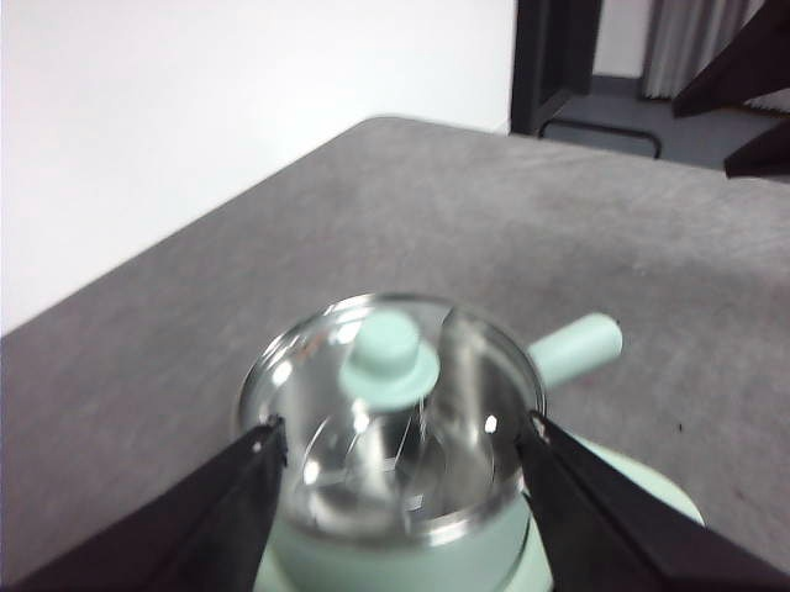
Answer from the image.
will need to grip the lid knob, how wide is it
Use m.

0.04

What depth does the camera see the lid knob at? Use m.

0.26

